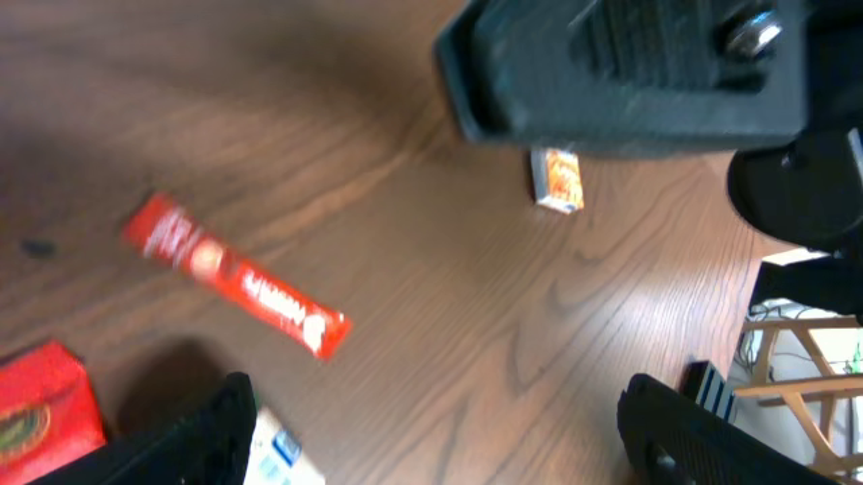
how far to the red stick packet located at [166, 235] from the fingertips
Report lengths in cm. 26
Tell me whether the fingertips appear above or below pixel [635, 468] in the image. above
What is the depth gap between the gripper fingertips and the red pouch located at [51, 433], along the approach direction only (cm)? 8
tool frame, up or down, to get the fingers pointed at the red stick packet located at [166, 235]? down
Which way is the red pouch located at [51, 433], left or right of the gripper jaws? left
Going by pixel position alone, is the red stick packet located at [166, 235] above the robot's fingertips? yes
